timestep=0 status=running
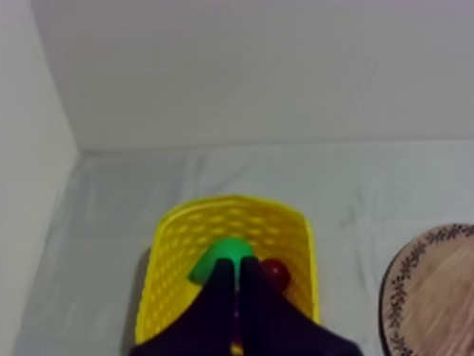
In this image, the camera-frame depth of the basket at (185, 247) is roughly 47 centimetres.
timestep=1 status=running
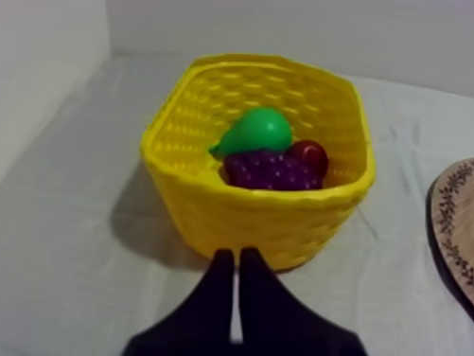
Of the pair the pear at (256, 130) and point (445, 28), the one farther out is point (445, 28).
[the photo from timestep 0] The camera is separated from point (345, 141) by 69 centimetres.
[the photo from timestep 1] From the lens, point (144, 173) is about 41 centimetres away.
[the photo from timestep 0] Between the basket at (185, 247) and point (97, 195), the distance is 24 centimetres.
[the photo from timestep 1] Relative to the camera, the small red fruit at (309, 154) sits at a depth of 38 centimetres.
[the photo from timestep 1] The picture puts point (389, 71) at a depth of 62 centimetres.
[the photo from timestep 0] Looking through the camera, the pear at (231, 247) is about 46 centimetres away.
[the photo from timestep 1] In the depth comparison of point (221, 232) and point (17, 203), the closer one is point (221, 232).
